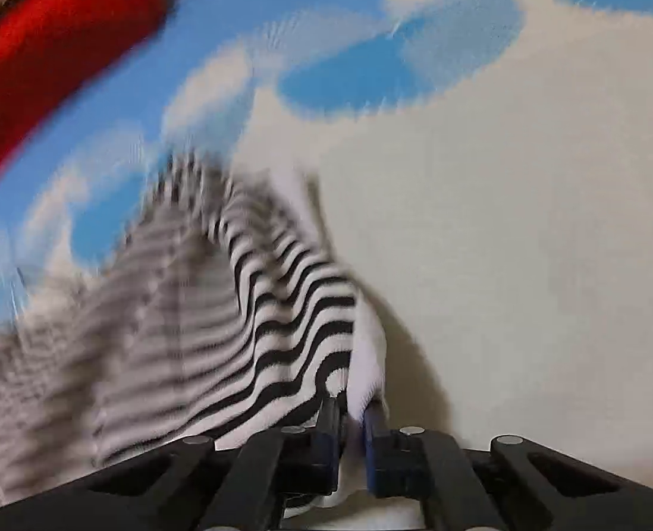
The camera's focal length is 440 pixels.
Check: the bedspread at column 595, row 262 nearer than 11 centimeters to camera? Answer in JSON. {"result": false}
Check: the surface at column 632, row 53 nearer than 20 centimeters to camera? Answer in JSON. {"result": false}
Check: the surface at column 5, row 291 nearer than 70 centimeters to camera? Answer in JSON. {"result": true}
Check: the surface at column 393, row 233 nearer than 50 centimeters to camera? Answer in JSON. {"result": true}
Check: the surface at column 126, row 82 nearer than 100 centimeters to camera? Answer in JSON. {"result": true}
Check: the surface at column 230, row 143 nearer than 80 centimeters to camera? Answer in JSON. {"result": true}
